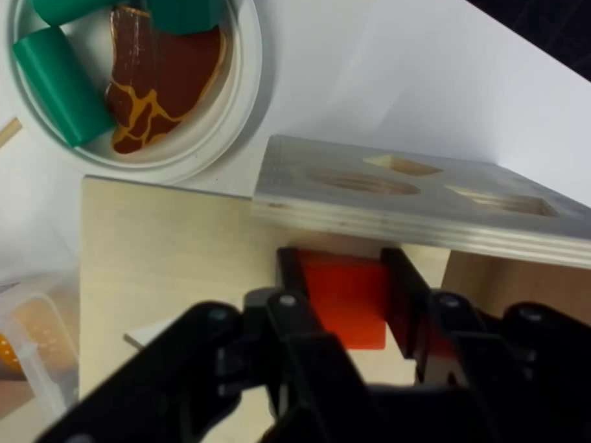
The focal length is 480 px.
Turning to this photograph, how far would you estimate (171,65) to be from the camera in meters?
0.260

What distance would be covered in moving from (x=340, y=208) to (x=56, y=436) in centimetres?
10.0

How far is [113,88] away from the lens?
10.44 inches

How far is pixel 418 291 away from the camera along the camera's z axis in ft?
0.455

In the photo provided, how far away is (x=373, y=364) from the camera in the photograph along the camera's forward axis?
0.190m

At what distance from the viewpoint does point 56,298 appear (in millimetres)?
299

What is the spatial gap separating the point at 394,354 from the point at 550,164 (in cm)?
18.1

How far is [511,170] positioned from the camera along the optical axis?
0.301m

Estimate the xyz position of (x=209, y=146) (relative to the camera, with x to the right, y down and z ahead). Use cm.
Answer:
(-5.1, -4.5, 27.7)

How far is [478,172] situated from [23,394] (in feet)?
0.964

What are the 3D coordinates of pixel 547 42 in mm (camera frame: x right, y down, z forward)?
(515, -369, 1036)

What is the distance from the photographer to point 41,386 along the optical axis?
8.16 inches

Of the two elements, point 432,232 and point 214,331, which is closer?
point 214,331

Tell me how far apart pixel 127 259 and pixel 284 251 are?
0.201ft

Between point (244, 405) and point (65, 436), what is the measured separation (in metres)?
0.116

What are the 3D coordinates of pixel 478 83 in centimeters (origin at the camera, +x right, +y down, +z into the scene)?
(10.4, -7.9, 28.5)

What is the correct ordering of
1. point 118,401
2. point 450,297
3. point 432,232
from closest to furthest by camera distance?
point 118,401 < point 450,297 < point 432,232

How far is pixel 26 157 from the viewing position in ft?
0.953

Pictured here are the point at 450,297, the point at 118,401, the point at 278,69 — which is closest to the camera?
the point at 118,401

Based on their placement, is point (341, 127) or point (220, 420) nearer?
point (220, 420)

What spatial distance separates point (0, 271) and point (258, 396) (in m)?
0.232

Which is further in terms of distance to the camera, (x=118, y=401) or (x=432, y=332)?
(x=432, y=332)

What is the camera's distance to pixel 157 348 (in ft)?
0.338
